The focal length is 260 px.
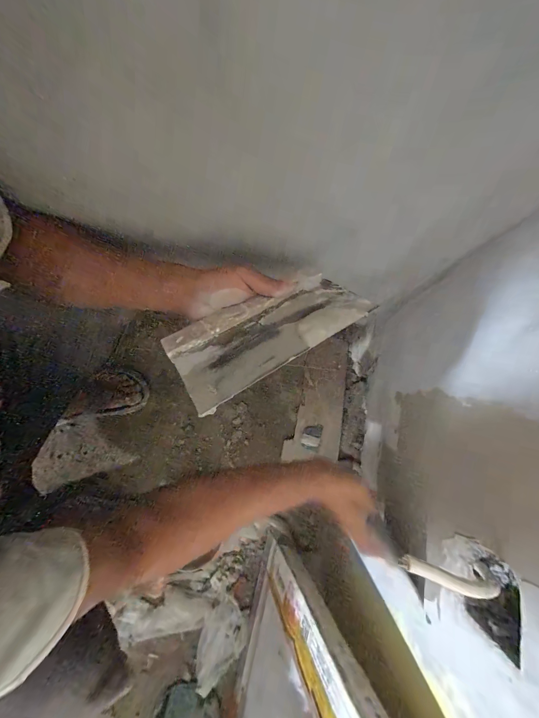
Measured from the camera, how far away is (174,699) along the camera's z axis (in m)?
0.583

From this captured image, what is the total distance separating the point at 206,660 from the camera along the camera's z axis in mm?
579

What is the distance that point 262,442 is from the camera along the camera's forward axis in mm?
682

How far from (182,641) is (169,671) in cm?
5.7

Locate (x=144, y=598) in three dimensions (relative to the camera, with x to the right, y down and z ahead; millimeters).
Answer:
(-293, 563, 622)

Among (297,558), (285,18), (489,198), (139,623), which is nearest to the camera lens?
(285,18)

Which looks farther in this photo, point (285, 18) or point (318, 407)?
point (318, 407)

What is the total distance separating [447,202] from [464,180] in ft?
0.087

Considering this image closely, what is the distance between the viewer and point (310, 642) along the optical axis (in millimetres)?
382

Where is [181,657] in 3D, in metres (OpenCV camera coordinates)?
(-0.201, 0.682, 0.605)

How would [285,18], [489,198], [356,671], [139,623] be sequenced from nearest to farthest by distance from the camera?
[285,18]
[489,198]
[356,671]
[139,623]

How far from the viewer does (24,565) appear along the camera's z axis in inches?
7.59

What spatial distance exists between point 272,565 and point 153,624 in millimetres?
327

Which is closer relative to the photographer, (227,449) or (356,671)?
(356,671)

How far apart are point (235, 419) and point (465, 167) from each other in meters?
0.628

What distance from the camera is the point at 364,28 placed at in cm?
9.1

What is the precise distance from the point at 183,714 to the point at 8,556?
2.308 ft

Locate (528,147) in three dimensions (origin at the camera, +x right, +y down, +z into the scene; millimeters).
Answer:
(157, -129, 161)

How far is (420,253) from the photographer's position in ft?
0.953

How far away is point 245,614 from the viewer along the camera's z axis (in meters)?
0.600

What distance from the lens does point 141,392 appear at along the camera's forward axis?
0.673 meters

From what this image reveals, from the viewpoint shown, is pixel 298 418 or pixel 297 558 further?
pixel 298 418
